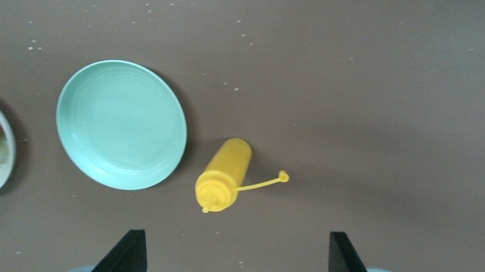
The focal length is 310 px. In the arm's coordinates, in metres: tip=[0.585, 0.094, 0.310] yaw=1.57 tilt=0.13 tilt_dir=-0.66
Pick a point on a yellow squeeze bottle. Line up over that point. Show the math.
Yellow squeeze bottle: at (219, 184)
Going straight down, the gripper lands at: (268, 120)
Error right in the image ≈ -0.047 m
Error up in the image ≈ -0.042 m
Image right, in the arm's axes = (cos(yaw), sin(yaw)) = (cos(1.57), sin(1.57)) = (0.001, 1.000)
Image up, in the arm's axes = (-sin(yaw), cos(yaw)) = (-1.000, 0.001)
Move = error right · image right + error up · image up = -0.047 · (0.001, 1.000) + (-0.042) · (-1.000, 0.001) = (0.042, -0.047) m
New position = tip + move = (0.585, 0.094) + (0.042, -0.047) = (0.627, 0.047) m
Length of the move = √(0.042² + (-0.047)²) = 0.063 m
Lined up already (within 0.02 m)? 0.063 ≥ 0.02, so no
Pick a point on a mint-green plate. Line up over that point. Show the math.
Mint-green plate: at (121, 119)
Going straight down, the gripper lands at: (268, 120)
Error right in the image ≈ -0.225 m
Error up in the image ≈ 0.002 m
Image right, in the arm's axes = (cos(yaw), sin(yaw)) = (cos(1.57), sin(1.57)) = (0.001, 1.000)
Image up, in the arm's axes = (-sin(yaw), cos(yaw)) = (-1.000, 0.001)
Move = error right · image right + error up · image up = -0.225 · (0.001, 1.000) + 0.002 · (-1.000, 0.001) = (-0.002, -0.225) m
New position = tip + move = (0.585, 0.094) + (-0.002, -0.225) = (0.583, -0.131) m
Length of the move = √((-0.002)² + (-0.225)²) = 0.225 m
Lined up already (within 0.02 m)? 0.225 ≥ 0.02, so no
